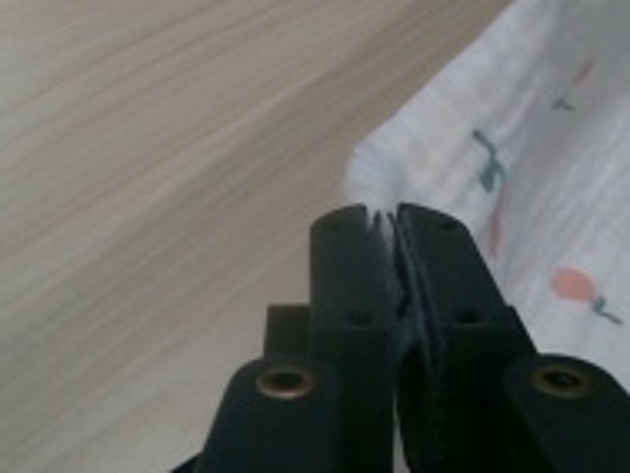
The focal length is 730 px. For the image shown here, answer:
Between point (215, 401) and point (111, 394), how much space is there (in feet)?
0.088

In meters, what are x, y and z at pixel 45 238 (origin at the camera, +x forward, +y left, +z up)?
(0.214, 0.080, 0.000)

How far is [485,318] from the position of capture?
0.080 meters

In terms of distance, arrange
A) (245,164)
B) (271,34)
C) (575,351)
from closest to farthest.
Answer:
(575,351), (245,164), (271,34)

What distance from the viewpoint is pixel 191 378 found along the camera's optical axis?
0.196m

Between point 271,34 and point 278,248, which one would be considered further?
point 271,34

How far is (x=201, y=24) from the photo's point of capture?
290mm

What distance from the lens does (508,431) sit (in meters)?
0.070

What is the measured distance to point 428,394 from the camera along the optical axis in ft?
0.266

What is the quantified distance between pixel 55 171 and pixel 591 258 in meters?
0.182

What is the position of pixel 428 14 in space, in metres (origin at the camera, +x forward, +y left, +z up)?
(0.326, -0.051, 0.101)

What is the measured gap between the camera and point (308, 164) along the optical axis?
25.2 cm

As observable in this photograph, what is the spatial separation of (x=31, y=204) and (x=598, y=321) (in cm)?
18.3

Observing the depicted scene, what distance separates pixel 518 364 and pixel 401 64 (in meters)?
0.240

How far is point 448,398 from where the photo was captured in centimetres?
7.8

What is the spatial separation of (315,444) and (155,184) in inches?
7.18

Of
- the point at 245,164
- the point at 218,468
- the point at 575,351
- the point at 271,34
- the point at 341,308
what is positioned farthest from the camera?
the point at 271,34

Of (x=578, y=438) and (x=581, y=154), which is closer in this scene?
(x=578, y=438)

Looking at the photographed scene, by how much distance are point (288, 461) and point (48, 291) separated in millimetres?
159

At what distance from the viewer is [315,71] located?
0.285m

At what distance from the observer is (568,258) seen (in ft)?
0.813

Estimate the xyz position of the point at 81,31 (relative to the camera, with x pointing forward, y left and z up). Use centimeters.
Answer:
(27.4, 8.9, 7.8)

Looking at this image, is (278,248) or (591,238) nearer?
(278,248)
